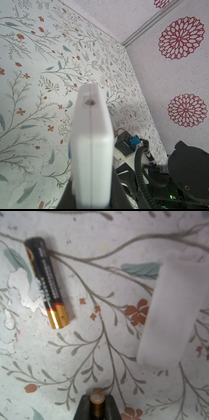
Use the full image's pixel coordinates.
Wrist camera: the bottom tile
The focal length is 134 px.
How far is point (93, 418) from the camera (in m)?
0.087
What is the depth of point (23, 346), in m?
0.089
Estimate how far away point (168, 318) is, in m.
0.077
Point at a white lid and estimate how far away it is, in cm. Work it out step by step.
Pixel: (177, 310)
Edges: (150, 303), (195, 320)
Apparent size = sqrt((195 - 150)^2 + (320 - 303)^2) = 48 px
True size ≈ 2.8 cm
Distance from the camera = focal length * true size / apparent size = 134 * 2.8 / 48 = 7.8 cm
